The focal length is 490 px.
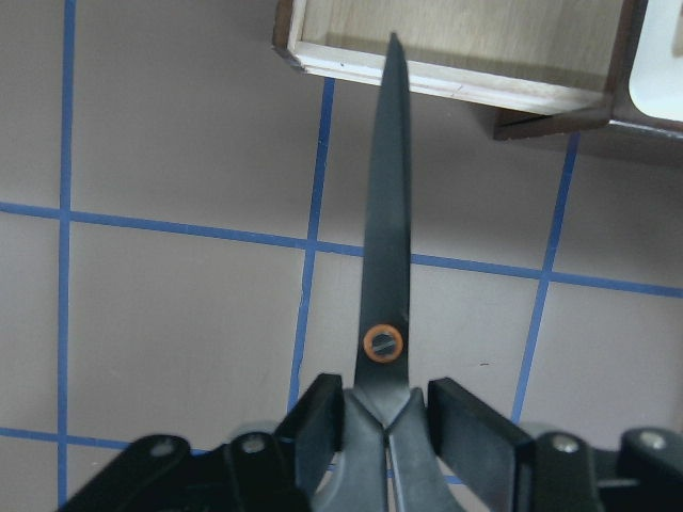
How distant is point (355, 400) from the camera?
0.14 metres

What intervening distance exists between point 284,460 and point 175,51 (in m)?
0.44

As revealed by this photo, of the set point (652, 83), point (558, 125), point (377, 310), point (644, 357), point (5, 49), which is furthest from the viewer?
point (644, 357)

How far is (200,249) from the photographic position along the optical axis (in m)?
0.48

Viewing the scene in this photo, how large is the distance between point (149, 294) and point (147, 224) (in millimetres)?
69

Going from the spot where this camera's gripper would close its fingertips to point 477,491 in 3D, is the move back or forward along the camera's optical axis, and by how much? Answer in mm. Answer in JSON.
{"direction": "back", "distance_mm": 40}

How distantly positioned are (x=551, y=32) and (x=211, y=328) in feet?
1.27

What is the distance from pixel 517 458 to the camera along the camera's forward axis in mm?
105

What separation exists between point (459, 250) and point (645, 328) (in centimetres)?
21.2

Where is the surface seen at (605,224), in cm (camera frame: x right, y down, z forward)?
(25.7, -3.0, 48.9)

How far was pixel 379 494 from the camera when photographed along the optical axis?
0.12 m

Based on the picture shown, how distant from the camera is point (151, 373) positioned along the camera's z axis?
1.630ft

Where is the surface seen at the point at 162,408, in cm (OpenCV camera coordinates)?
(-18.7, 15.6, 50.2)

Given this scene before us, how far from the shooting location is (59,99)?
0.46 metres

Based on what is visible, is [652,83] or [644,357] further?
[644,357]

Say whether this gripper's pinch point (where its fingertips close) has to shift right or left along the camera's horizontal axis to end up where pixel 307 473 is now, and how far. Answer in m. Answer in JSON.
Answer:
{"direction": "left", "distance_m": 0.019}

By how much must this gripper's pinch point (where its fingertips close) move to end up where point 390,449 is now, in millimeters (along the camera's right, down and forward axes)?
(0, -7, -31)

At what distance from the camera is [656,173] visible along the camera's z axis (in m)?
0.48

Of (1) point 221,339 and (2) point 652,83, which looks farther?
(1) point 221,339

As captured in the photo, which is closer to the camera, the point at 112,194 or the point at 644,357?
the point at 112,194

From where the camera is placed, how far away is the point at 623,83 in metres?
0.30

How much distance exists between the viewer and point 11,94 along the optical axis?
0.46 metres

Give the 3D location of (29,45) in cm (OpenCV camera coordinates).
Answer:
(-29.0, -19.2, 45.0)

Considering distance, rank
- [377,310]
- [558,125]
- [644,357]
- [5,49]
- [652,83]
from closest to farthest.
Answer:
[377,310]
[652,83]
[558,125]
[5,49]
[644,357]

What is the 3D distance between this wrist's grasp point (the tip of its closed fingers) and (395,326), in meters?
0.04

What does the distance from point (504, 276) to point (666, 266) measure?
166mm

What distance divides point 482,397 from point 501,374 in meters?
0.03
